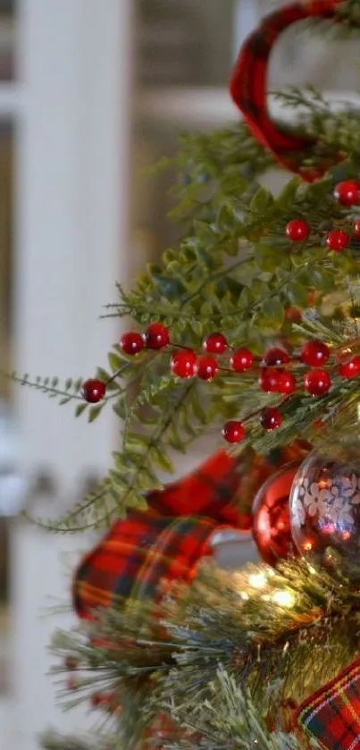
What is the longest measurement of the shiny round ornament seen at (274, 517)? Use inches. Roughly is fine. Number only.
2
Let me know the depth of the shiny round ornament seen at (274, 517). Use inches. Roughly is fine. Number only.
32
